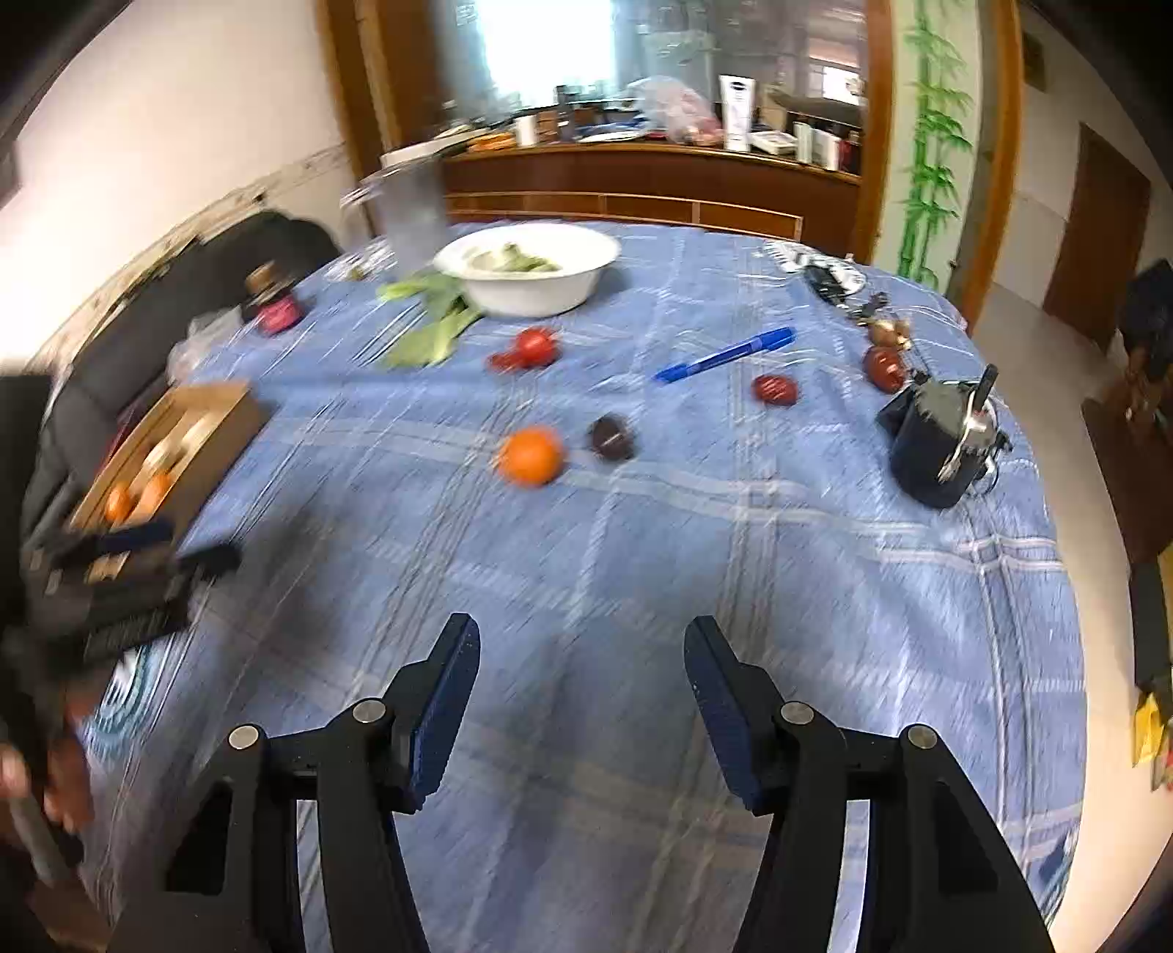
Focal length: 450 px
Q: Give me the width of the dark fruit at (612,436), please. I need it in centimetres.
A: 2.5 cm
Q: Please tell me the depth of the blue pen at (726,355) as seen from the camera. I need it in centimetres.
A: 29.6 cm
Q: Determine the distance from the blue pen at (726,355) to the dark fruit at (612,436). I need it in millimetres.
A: 127 mm
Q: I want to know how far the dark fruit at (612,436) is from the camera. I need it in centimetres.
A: 23.5 cm
